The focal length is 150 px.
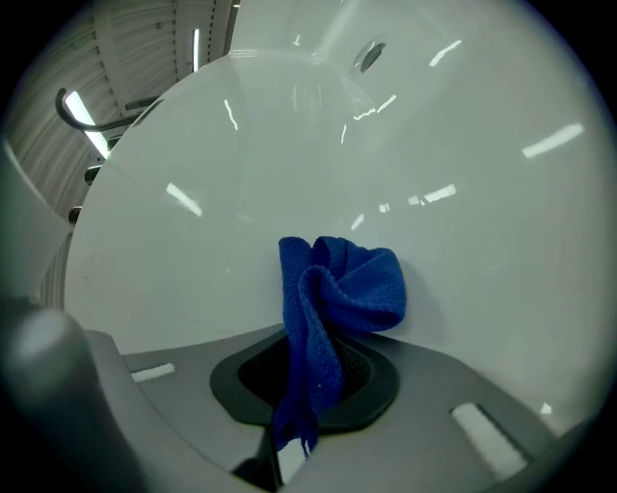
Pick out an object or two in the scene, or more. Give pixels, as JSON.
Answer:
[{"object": "blue cloth", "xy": [334, 299]}]

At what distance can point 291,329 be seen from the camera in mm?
80

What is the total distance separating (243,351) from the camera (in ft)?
0.19

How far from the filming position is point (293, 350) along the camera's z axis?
7.7 centimetres

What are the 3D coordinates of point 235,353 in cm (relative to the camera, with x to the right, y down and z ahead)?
(-3.4, 4.9, 5.5)

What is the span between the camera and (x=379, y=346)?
63mm

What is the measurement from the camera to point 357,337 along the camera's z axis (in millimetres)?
75

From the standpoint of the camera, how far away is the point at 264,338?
0.07 metres

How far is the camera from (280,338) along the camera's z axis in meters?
0.07

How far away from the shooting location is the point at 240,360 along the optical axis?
5.1cm
